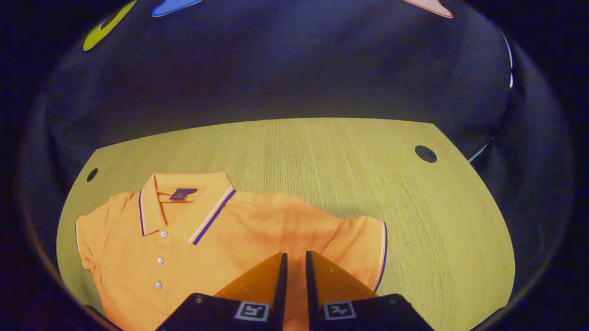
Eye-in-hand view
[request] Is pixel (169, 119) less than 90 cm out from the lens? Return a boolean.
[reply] true
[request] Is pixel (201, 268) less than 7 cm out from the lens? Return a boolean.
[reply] false
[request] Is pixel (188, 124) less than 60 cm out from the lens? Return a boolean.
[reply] true
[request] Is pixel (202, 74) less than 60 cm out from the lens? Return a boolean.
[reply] true
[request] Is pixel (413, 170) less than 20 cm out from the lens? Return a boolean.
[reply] false
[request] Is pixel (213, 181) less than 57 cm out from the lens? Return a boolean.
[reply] true
